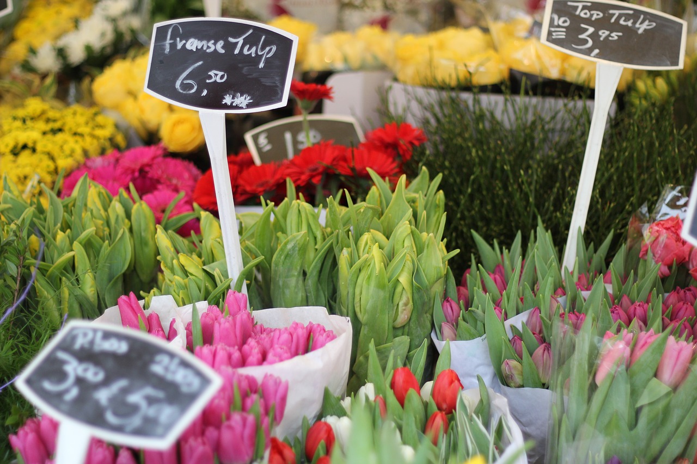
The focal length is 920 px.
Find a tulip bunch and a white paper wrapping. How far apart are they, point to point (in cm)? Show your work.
Tulip bunch: at (231, 334), depth: about 110.6 cm
White paper wrapping: at (290, 371), depth: about 105.5 cm
Difference across the image: about 8.2 cm
Depth difference = 110.6 - 105.5 = 5.1 cm
Distance = sqrt(difference across the image^2 + depth difference^2) = sqrt(8.2^2 + 5.1^2) = 9.7 cm
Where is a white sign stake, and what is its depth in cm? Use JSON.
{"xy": [591, 154], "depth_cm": 141.5}
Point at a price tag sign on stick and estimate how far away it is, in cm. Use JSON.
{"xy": [220, 89], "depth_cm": 124.2}
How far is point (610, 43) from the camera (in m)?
1.403
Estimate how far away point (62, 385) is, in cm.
87.9
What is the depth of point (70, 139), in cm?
203.8
